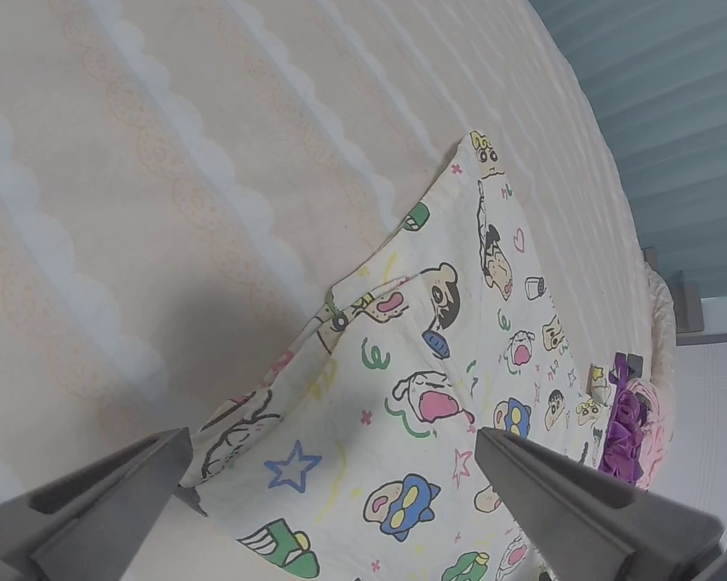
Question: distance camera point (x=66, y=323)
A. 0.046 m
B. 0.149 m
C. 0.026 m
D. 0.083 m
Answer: D

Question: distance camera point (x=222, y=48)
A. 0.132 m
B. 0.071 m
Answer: A

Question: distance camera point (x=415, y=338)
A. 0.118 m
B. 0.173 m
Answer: B

